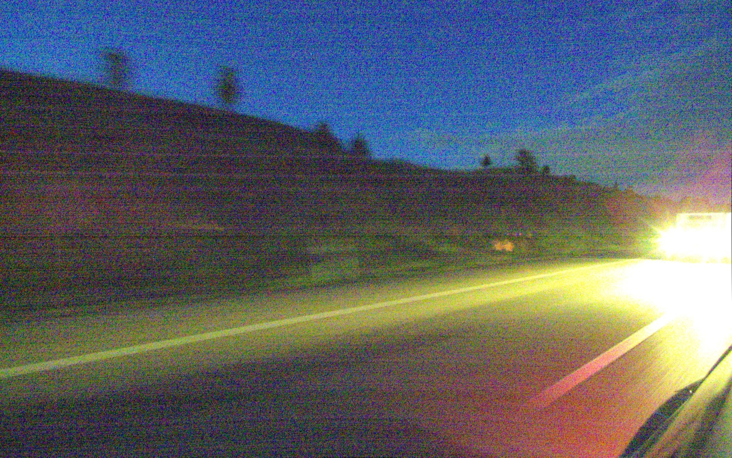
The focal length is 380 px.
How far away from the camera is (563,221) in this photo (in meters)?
35.0

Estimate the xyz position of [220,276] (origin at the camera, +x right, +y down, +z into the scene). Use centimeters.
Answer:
(-410, 145, 1102)

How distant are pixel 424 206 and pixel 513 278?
43.2 feet

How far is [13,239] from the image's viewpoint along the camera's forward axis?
9940mm

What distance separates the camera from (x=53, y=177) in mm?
12995

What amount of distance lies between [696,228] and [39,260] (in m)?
27.4

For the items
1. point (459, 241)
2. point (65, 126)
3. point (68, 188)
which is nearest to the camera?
point (68, 188)

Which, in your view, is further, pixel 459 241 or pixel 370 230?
pixel 459 241

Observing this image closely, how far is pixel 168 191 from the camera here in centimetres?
1447

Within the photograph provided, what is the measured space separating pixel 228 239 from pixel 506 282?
30.9ft

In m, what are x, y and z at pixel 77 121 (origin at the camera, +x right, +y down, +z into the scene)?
(-12.58, -4.38, 16.80)

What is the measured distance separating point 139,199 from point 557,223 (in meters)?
31.5

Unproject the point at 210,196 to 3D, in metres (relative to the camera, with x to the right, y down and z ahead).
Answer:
(-6.19, -1.12, 15.55)

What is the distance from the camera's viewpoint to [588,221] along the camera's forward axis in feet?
128

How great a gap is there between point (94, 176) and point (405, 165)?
21814 millimetres

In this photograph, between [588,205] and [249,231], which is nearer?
[249,231]

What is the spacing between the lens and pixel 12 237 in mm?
10135

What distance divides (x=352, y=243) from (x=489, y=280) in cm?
756

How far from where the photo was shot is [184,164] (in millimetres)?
17260

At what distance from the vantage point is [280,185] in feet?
62.7

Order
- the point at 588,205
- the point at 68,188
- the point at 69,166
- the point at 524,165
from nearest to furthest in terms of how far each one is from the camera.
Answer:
1. the point at 68,188
2. the point at 69,166
3. the point at 588,205
4. the point at 524,165

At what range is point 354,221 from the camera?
1857cm
